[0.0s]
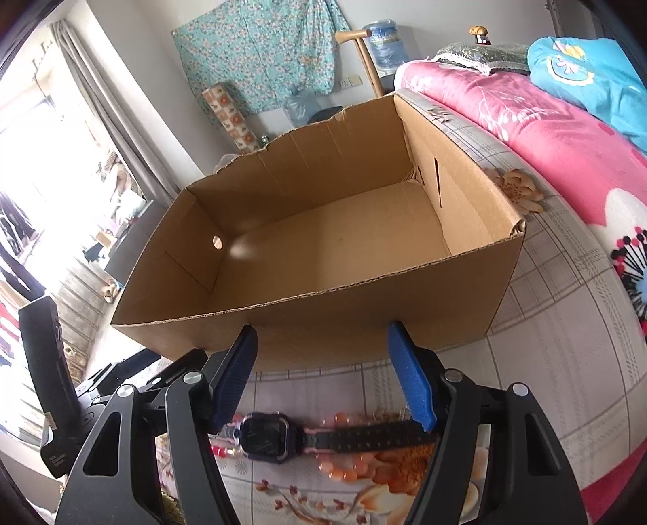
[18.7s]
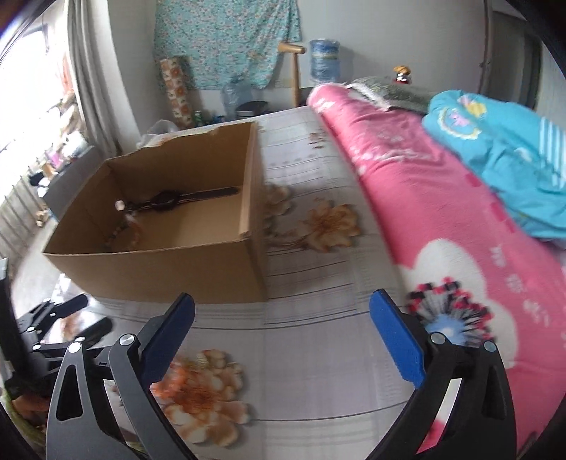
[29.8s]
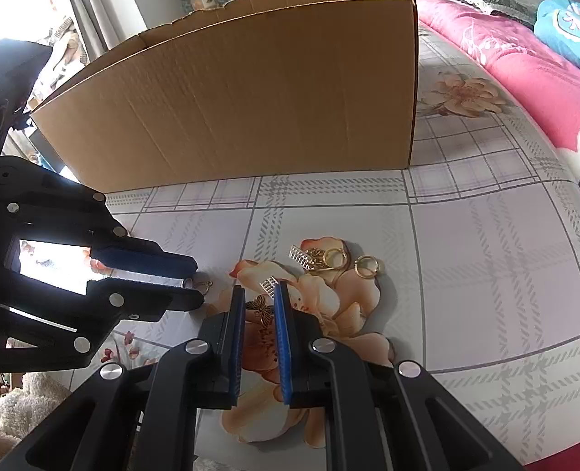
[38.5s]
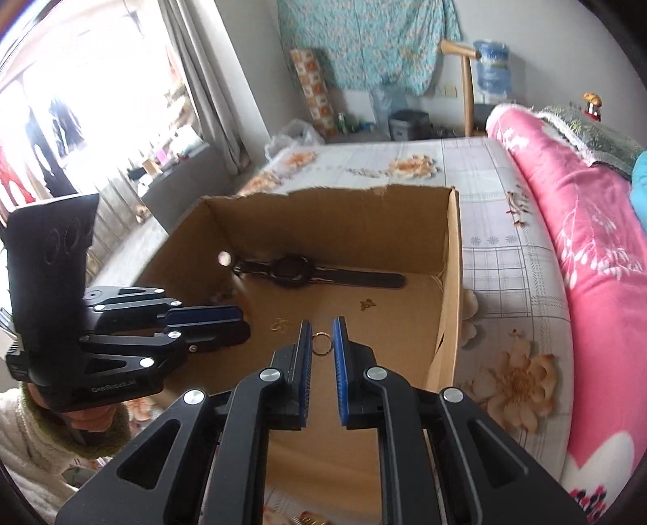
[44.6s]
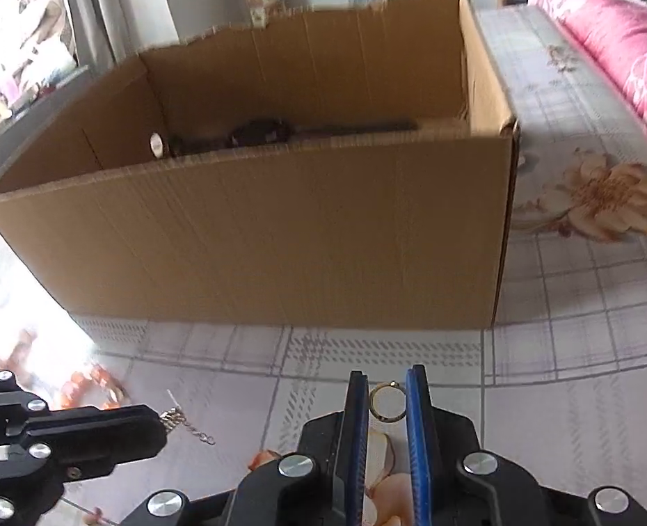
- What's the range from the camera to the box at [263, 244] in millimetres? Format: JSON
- {"result_mm": 177}
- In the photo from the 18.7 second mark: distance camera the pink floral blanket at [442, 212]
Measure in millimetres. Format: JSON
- {"result_mm": 247}
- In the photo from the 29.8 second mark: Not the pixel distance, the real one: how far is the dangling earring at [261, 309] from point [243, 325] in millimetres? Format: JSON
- {"result_mm": 40}
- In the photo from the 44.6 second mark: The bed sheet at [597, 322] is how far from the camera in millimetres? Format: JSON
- {"result_mm": 174}
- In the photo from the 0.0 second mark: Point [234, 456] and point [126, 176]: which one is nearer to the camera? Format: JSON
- {"result": "point [234, 456]"}
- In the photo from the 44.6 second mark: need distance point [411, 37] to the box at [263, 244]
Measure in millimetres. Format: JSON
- {"result_mm": 222}
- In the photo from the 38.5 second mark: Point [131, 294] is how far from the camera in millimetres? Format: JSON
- {"result_mm": 147}
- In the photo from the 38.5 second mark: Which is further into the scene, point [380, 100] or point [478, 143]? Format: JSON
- {"result": "point [380, 100]"}
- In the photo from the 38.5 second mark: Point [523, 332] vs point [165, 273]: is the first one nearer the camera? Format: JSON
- {"result": true}
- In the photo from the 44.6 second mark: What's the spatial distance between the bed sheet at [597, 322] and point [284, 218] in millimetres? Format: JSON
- {"result_mm": 153}
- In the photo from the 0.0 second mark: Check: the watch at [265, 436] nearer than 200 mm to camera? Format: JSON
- {"result": true}
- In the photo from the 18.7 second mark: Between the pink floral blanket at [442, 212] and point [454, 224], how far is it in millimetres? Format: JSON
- {"result_mm": 27}
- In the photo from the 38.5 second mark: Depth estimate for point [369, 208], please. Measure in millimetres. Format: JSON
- {"result_mm": 220}
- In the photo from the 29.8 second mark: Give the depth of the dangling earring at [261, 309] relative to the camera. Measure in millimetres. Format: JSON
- {"result_mm": 140}
